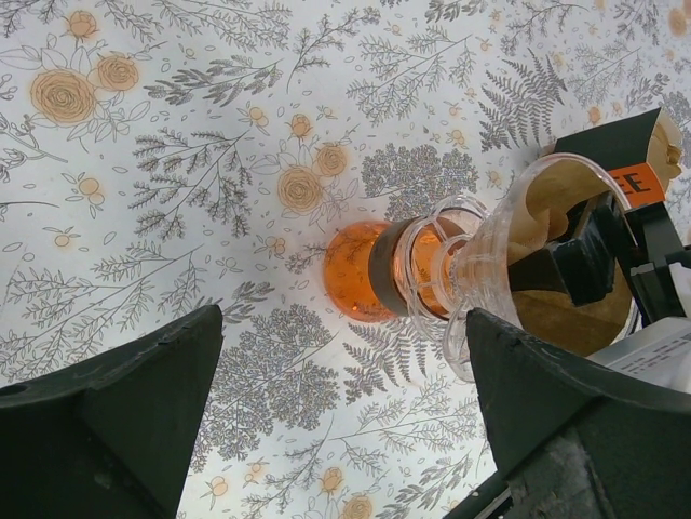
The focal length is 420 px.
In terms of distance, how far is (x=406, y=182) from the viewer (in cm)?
40.1

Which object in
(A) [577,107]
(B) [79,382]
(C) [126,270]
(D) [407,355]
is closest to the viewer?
(B) [79,382]

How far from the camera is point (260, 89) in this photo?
0.352 m

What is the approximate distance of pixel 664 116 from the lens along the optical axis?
0.355 metres

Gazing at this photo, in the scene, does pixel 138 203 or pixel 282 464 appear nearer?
pixel 138 203

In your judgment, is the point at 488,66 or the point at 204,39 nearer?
the point at 204,39

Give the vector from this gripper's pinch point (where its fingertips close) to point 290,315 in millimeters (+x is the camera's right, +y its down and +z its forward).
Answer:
(-45, 24, 203)

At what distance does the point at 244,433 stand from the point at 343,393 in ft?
0.290

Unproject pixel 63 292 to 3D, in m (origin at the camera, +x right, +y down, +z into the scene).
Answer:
(-0.198, 0.020, 0.291)

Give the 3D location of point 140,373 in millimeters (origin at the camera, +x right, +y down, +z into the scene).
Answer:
(-45, 24, 91)

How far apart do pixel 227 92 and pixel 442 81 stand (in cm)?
21.5

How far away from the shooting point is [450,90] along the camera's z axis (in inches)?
16.82

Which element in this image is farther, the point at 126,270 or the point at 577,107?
the point at 577,107

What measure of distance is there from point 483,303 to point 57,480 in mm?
171

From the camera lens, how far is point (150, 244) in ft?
1.030

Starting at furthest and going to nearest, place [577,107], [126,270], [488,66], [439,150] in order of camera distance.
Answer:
[577,107], [488,66], [439,150], [126,270]

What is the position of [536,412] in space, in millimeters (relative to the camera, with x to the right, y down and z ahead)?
(43, 33, 94)

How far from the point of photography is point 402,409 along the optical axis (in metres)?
0.387

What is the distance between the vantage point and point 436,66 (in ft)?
1.385

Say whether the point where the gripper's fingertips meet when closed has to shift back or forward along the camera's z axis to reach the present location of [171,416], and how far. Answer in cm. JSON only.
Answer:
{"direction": "back", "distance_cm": 4.2}

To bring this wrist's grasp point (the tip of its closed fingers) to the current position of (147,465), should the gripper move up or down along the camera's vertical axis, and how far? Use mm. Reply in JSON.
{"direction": "down", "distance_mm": 26}

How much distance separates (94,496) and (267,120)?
0.322 m

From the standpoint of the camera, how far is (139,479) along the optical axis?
91 millimetres

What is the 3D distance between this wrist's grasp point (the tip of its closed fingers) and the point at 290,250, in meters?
0.213

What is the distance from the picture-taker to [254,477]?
0.334 m

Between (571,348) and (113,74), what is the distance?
0.355 m

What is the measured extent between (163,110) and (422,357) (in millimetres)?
306
